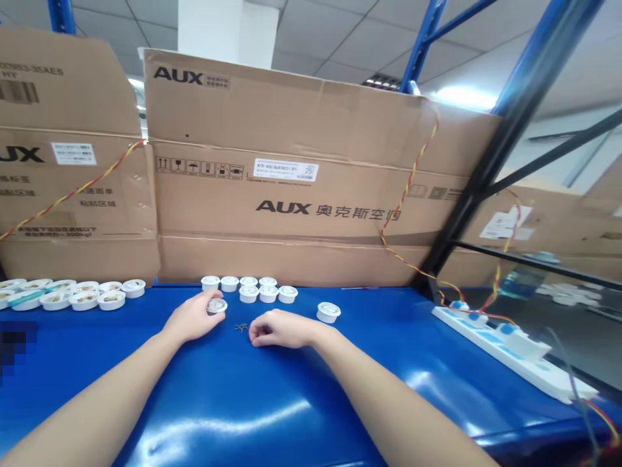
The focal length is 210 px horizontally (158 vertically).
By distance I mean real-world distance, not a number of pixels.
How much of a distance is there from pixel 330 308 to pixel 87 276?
59.1cm

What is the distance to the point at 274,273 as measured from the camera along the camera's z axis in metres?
0.58

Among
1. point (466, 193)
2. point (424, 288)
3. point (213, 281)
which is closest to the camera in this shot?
point (213, 281)

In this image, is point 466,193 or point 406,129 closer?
point 406,129

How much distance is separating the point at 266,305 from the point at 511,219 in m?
0.81

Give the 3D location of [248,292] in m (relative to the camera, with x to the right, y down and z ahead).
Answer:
(-0.154, 0.190, 0.478)

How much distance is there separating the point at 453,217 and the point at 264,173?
562 mm

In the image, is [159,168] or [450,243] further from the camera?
[450,243]

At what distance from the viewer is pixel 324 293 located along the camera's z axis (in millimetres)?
669

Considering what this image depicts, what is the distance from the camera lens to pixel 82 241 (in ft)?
1.11

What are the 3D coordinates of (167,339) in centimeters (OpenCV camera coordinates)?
(-22.3, 22.2, 27.4)

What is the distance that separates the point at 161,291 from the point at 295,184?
488mm

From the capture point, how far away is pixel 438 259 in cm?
74.7

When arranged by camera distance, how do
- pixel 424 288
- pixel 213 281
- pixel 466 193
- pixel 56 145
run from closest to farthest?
pixel 56 145, pixel 213 281, pixel 466 193, pixel 424 288

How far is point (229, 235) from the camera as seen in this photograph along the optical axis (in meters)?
0.49

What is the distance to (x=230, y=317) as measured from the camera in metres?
0.41

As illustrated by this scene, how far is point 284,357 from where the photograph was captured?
1.158 feet

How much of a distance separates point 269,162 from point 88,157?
0.36m

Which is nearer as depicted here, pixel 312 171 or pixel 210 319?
pixel 210 319

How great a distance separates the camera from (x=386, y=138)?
50.8 centimetres

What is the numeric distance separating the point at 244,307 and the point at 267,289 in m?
0.08

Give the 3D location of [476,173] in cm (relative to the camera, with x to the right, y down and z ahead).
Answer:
(40.3, -20.5, 66.6)

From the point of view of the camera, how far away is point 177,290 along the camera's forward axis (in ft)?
1.57
